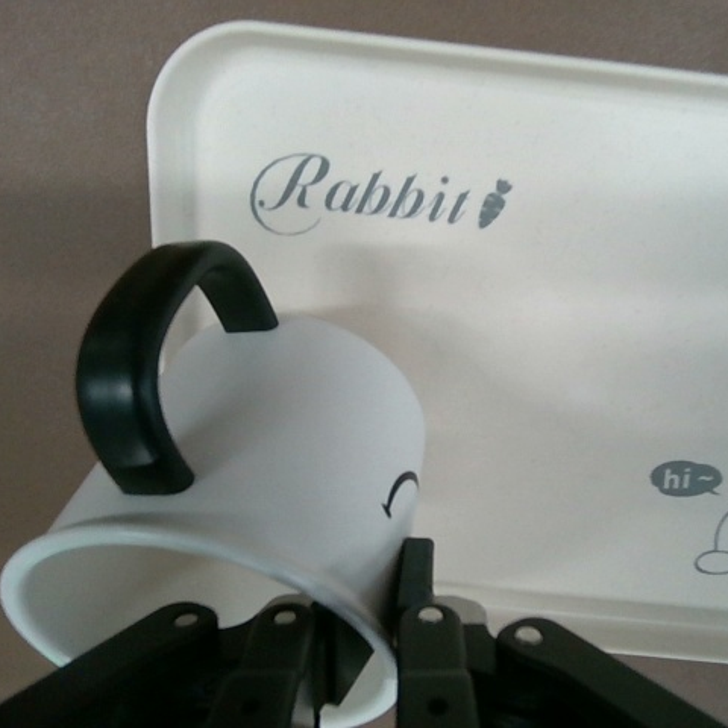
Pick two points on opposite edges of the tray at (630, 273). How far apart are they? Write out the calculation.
Physical size ≈ 21.7 cm
Opposite edges: (499, 623), (564, 58)
Size in pixels = √((564 − 499)² + (623 − 58)²) = 569 px
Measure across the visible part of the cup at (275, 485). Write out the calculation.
Physical size ≈ 7.9 cm
Opposite edges: (91, 442), (412, 517)
Size in pixels = √((412 − 91)² + (517 − 442)²) = 330 px
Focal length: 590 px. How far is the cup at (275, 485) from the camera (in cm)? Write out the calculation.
Distance from the camera = focal length × physical size / size in pixels = 590 × 7.9 / 330 = 14.1 cm
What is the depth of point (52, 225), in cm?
20.5
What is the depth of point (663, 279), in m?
0.20
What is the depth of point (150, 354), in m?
0.11
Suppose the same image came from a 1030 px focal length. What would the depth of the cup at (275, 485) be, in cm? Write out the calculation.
Distance from the camera = focal length × physical size / size in pixels = 1030 × 7.9 / 330 = 24.7 cm
